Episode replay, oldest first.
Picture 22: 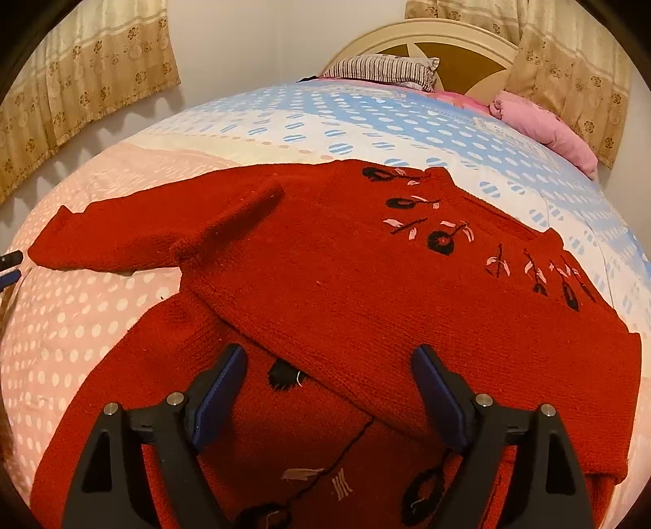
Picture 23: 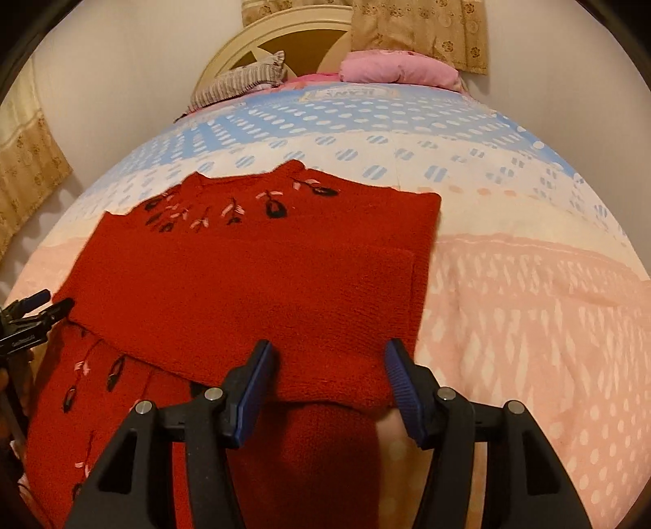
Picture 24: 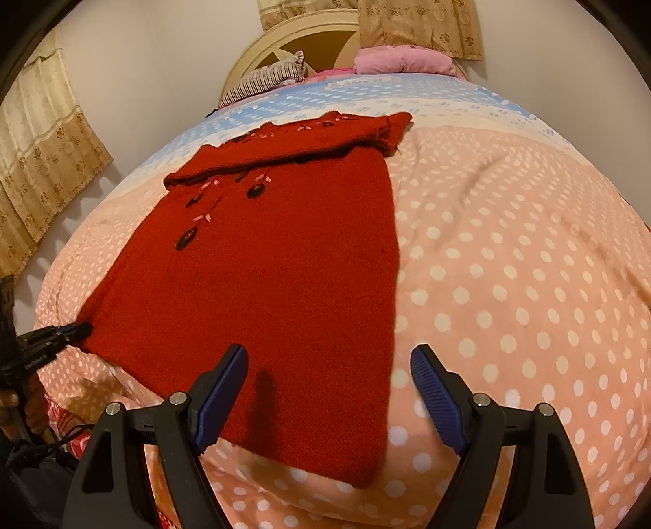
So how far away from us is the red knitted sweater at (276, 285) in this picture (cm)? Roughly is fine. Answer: 16
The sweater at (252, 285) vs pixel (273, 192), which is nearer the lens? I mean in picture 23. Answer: sweater at (252, 285)
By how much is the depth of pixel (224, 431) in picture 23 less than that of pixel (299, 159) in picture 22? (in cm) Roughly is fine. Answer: 19
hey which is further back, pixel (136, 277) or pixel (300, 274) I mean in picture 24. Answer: pixel (136, 277)
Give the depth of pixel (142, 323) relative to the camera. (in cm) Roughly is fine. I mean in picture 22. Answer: 11
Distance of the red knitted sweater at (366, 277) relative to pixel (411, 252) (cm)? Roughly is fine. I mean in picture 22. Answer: 4
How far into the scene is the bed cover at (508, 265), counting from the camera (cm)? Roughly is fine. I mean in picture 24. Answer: 13
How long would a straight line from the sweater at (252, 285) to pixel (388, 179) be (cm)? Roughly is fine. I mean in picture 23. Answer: 17
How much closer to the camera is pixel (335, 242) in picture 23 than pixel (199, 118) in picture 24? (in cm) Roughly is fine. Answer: 158
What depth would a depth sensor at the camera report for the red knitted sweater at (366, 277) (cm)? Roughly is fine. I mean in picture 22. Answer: 13
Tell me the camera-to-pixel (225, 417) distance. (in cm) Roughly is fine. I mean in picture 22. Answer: 8
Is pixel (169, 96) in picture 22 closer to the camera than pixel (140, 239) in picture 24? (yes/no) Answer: No
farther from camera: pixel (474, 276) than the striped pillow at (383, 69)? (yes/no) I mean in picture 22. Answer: No
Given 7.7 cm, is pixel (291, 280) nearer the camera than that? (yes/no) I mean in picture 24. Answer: No
